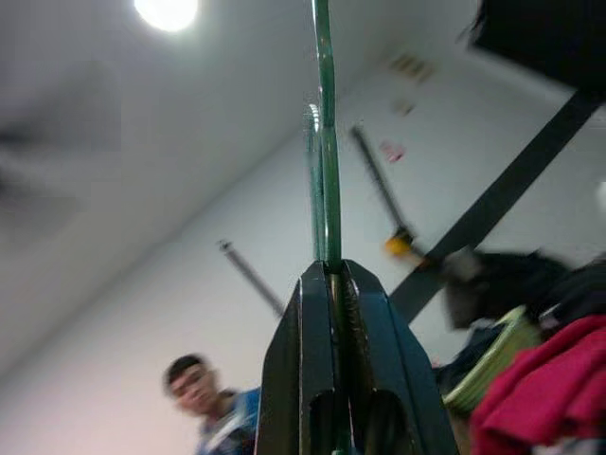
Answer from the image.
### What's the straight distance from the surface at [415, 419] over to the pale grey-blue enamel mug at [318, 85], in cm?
Not in this picture.

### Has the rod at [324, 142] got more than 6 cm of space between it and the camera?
Yep.

